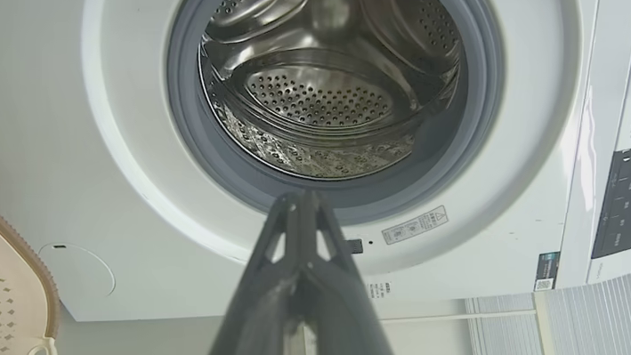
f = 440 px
Has the spot at pixel (626, 187) got more than 90 centimeters of space between it and the camera? Yes or no?
No
What's the depth to the spot at pixel (493, 182), in cm? Leave out the unit.
49.9
Estimate the distance between the camera and the spot at pixel (449, 197). Report lengths in cm. Leave out the unit.
51.6
Guess how far the spot at pixel (178, 350) is from the lens. Report lengths in cm. Leave out the unit.
100.6
